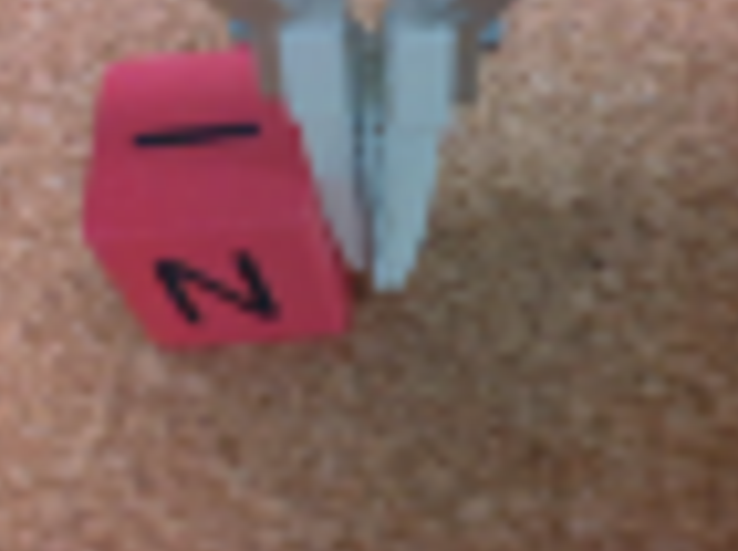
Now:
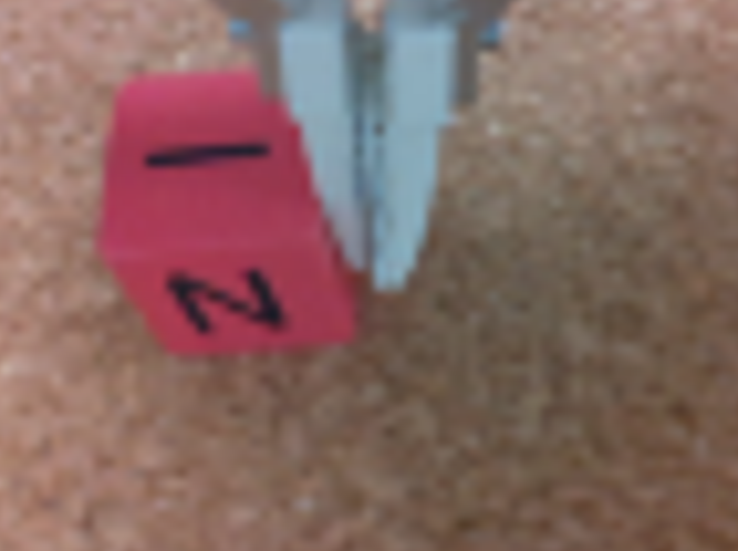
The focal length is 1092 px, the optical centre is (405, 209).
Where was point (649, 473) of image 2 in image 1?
[184, 507]
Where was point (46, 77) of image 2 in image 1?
out of view
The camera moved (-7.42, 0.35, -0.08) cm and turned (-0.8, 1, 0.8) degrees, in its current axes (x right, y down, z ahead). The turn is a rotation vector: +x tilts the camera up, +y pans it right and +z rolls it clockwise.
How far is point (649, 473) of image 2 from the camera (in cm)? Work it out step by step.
Match in image 1: (184, 507)
Lens distortion: small
Without the rotation = (184, 507) rotated by (0.8, -1, -0.8) degrees = (169, 495)
Disparity in x = 169 − 649 = -480 px
Pixels from centre = 169 − 405 = -236 px
Depth = (focal length × move right − pixels from centre × move ahead) / disparity = (1092 × (-7.42) − (-236) × (-0.08)) / (-480) = (-8102.64 − 18.88) / (-480) = -8121.52 / (-480) = 16.9 cm
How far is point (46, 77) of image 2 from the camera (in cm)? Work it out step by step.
Match in image 1: out of view, so can't triangulate
Depth by eye ≈ 23.1 cm
